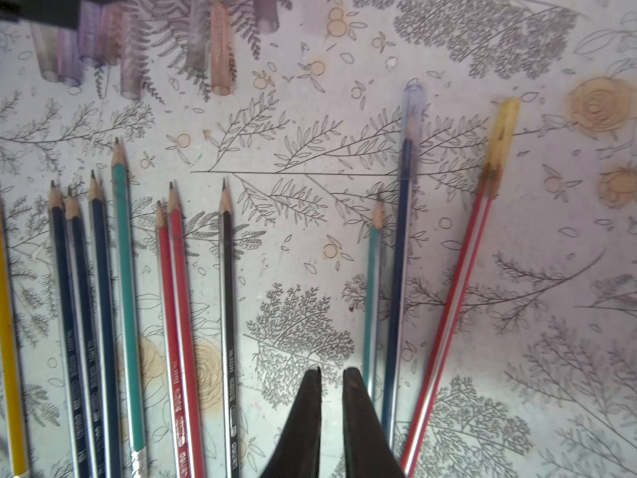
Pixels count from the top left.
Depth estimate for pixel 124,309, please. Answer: 0.162 m
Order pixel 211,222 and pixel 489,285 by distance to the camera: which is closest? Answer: pixel 489,285
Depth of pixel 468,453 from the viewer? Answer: 0.134 m
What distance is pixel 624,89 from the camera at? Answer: 0.128 m
